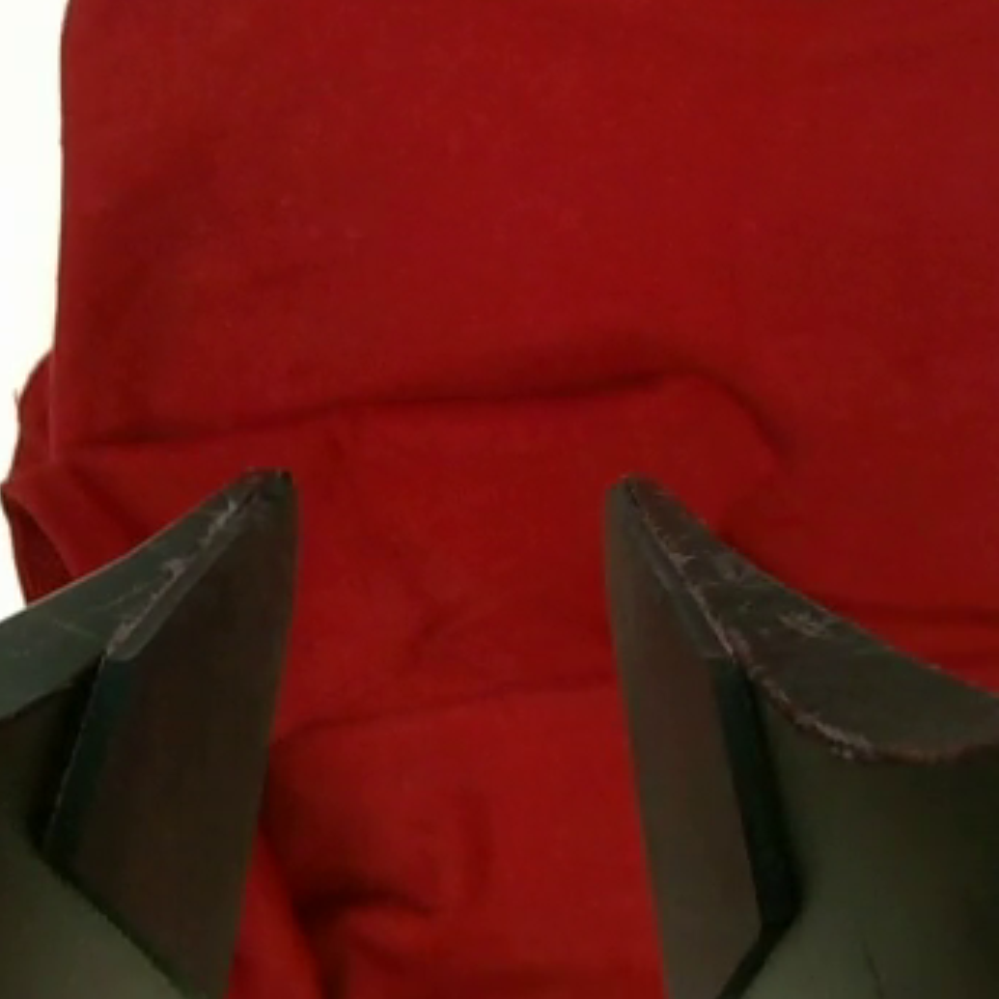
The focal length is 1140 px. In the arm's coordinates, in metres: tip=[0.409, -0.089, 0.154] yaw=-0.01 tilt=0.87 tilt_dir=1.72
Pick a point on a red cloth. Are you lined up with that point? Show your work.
Red cloth: at (609, 62)
Where the gripper would land if lowered straight down: (559, 417)
Offset right in the image ~ 0.012 m
Offset up in the image ~ 0.084 m
Image right, in the arm's axes = (cos(yaw), sin(yaw)) = (cos(-0.01), sin(-0.01)) = (1.000, -0.010)
Image up, in the arm's axes = (-sin(yaw), cos(yaw)) = (0.010, 1.000)
Move = offset right * image right + offset up * image up = 0.012 * (1.000, -0.010) + 0.084 * (0.010, 1.000) = (0.013, 0.084) m
Target = tip + move = (0.409, -0.089) + (0.013, 0.084) = (0.422, -0.005) m
Length of the move = sqrt(0.013**2 + 0.084**2) = 0.085 m
Lined up (within 0.02 m)? 0.085 >= 0.02, so no
